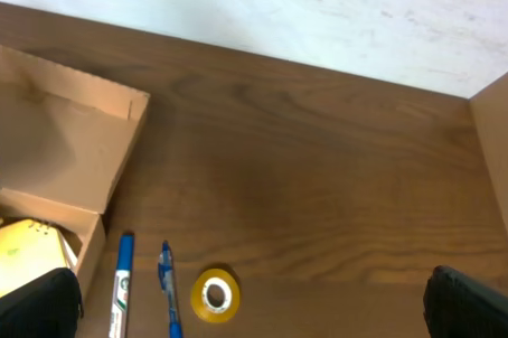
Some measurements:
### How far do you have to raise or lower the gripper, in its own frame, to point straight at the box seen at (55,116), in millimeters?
42 down

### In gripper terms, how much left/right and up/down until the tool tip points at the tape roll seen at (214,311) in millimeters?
41 left; 243 down

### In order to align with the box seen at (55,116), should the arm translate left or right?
left

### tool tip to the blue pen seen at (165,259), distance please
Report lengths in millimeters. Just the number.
345

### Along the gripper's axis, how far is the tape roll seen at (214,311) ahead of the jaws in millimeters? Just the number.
224

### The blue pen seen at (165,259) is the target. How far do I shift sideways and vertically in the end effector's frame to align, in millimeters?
99 left; 202 down

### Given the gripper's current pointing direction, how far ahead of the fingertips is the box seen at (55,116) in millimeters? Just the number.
295

